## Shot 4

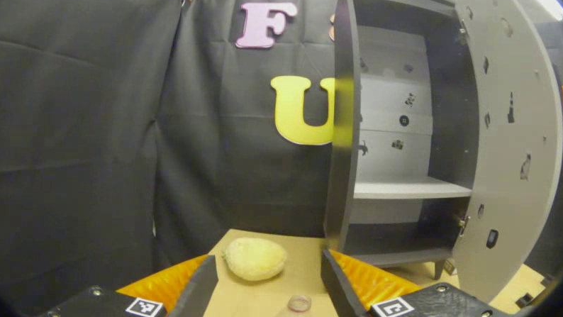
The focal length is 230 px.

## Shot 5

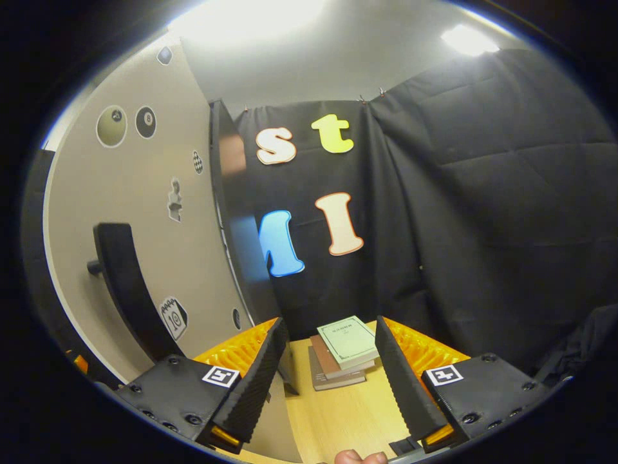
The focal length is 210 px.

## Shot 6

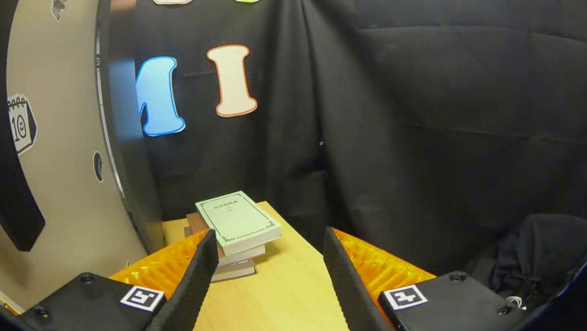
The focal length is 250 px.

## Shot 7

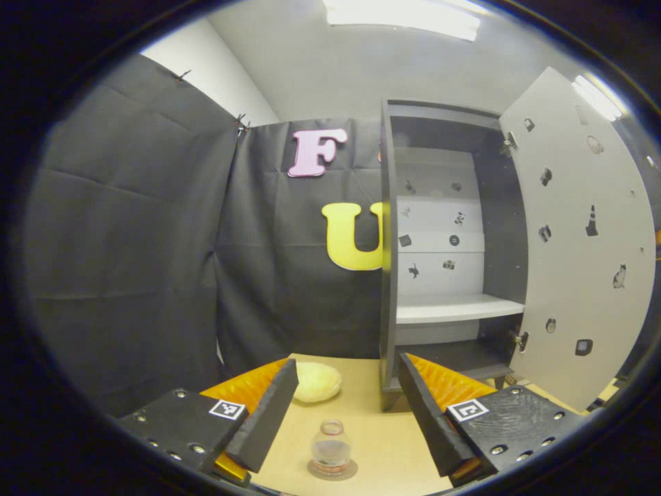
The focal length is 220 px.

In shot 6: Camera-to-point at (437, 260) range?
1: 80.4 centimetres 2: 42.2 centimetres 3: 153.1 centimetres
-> 1
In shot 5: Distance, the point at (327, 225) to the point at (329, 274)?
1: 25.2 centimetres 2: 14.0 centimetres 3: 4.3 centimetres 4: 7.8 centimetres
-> 1
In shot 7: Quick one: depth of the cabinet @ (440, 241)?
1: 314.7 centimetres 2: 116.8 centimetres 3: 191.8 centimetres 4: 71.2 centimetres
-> 4
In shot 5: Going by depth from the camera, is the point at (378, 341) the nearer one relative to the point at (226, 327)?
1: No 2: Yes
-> 2
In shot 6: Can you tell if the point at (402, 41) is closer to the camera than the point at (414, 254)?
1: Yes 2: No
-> 1
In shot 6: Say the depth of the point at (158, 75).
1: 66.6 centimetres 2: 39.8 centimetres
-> 1
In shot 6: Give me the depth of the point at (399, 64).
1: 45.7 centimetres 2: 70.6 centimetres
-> 2
